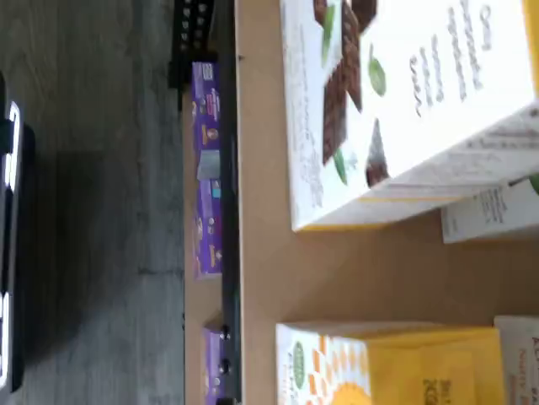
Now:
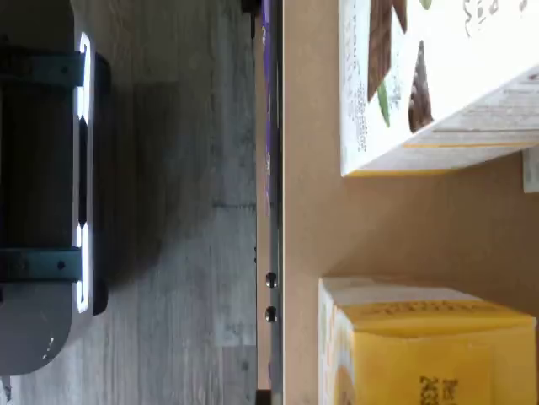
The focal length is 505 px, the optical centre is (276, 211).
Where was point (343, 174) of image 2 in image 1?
[295, 228]
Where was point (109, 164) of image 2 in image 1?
[27, 232]
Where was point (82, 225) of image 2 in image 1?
[3, 296]
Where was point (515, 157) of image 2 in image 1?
[436, 213]
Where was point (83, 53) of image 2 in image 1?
[13, 121]
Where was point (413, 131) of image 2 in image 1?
[370, 186]
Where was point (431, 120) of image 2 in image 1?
[387, 176]
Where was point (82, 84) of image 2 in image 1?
[10, 152]
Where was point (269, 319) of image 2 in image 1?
[223, 371]
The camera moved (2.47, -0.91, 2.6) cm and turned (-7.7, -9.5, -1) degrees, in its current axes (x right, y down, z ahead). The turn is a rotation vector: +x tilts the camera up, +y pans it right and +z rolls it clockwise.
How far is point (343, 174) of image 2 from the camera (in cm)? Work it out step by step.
Same point in image 1: (295, 228)
Lens distortion: small
Without the rotation = (295, 228) rotated by (7.7, 9.5, 1) degrees = (381, 161)
Disparity in x = 381 − 343 = 38 px
Pixels from centre = 381 − 276 = 105 px
Depth = (focal length × move right − pixels from centre × move ahead) / disparity = (505 × 2.47 − 105 × 2.6) / 38 = (1247.35 − 273) / 38 = 974.35 / 38 = 25.6 cm
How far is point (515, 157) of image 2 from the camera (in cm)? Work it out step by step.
Same point in image 1: (436, 213)
Lens distortion: small
Without the rotation = (436, 213) rotated by (7.7, 9.5, 1) degrees = (537, 146)
Disparity in x = 537 − 515 = 22 px
Pixels from centre = 537 − 276 = 261 px
Depth = (focal length × move right − pixels from centre × move ahead) / disparity = (505 × 2.47 − 261 × 2.6) / 22 = (1247.35 − 678.6) / 22 = 568.75 / 22 = 25.9 cm
